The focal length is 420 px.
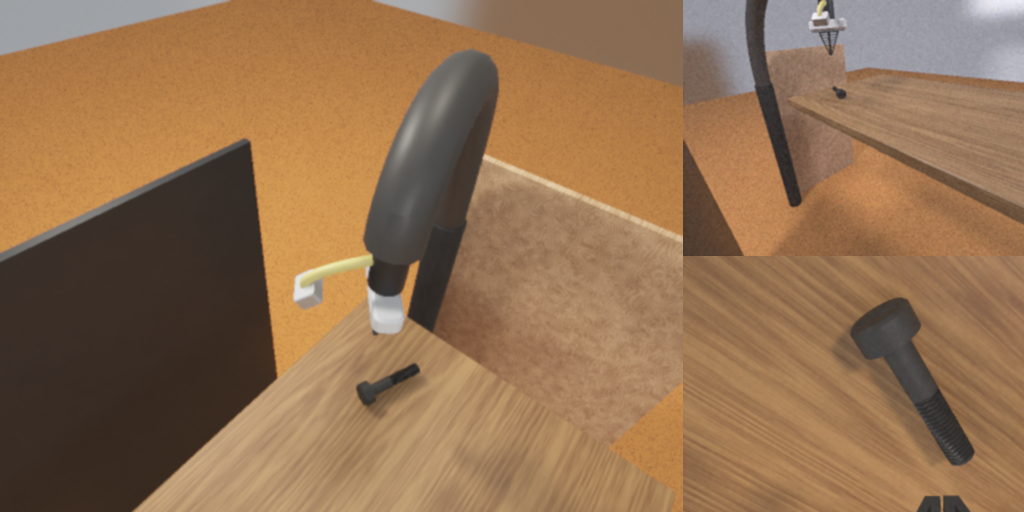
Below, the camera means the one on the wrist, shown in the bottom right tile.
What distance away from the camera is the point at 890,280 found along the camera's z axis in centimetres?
25.0

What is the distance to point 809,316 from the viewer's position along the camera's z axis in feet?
0.872

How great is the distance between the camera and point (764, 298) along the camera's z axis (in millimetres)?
264

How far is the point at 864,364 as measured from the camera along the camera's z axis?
0.276 meters

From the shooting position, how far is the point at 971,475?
30.9 cm

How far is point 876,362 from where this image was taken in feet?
0.901

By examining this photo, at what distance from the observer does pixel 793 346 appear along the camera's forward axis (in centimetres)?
27.7
